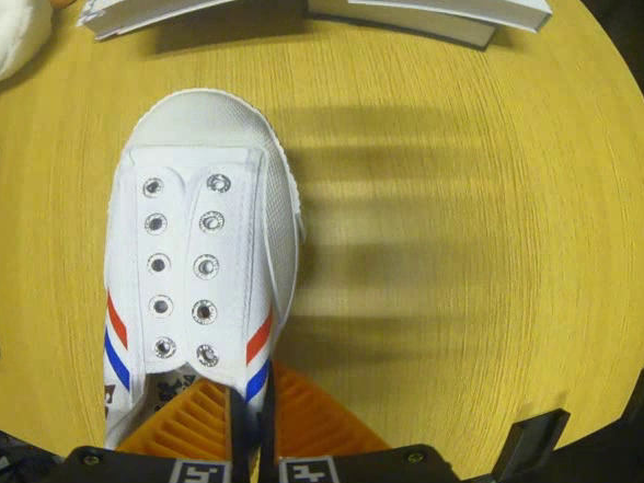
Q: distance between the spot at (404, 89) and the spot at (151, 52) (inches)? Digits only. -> 9.3
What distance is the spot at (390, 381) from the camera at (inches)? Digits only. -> 9.6
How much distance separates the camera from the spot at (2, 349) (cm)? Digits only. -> 26.2
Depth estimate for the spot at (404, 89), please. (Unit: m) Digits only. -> 0.254
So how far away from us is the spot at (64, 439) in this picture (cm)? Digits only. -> 25.5
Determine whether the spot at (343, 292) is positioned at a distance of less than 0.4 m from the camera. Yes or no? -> yes
